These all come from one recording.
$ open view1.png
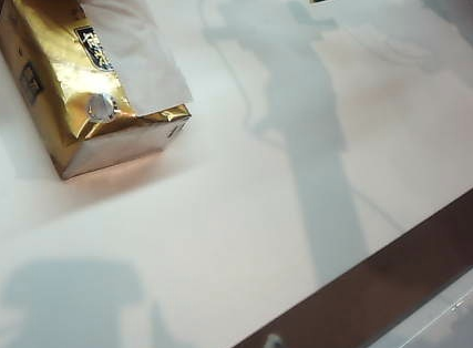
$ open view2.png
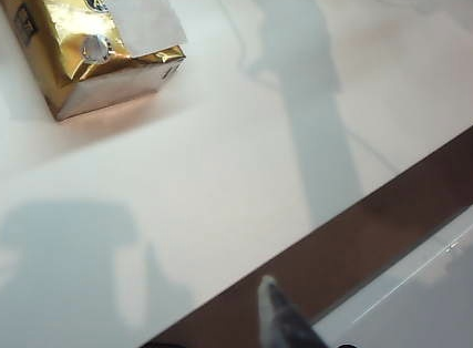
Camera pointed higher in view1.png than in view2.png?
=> Yes.
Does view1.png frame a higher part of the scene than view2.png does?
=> Yes.
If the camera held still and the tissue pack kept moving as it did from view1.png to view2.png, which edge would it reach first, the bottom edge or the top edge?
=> The top edge.
